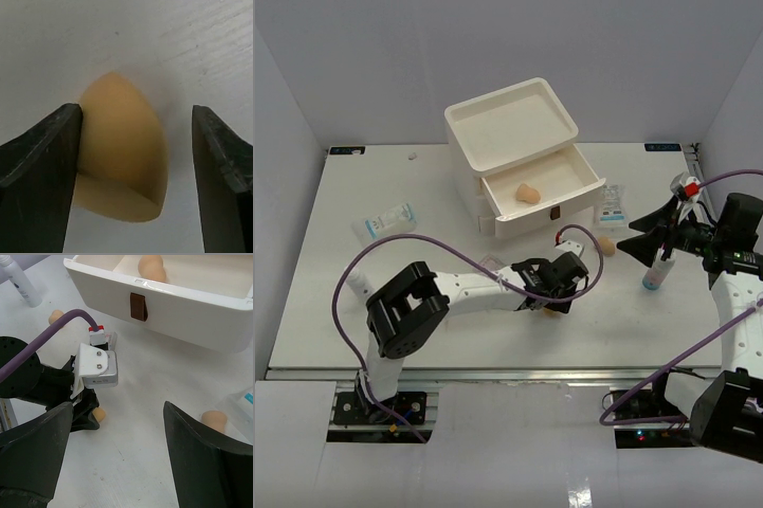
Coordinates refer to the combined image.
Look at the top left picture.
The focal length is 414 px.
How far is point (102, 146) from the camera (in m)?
0.15
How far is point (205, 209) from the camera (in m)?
0.11
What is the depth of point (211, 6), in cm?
16.4
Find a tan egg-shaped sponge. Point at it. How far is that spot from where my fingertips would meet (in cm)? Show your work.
Where the fingertips would meet: pixel (135, 114), depth ≈ 14.9 cm
Tan egg-shaped sponge: pixel (122, 148), depth ≈ 15.1 cm
Forward = object depth - fingertip depth = 15.1 - 14.9 = 0.2 cm
Right of the fingertips ≈ -0.5 cm
Down from the fingertips ≈ 1.3 cm
Total distance = √(forward² + right² + down²) = √(0.2² + (-0.5)² + 1.3²) = 1.4 cm
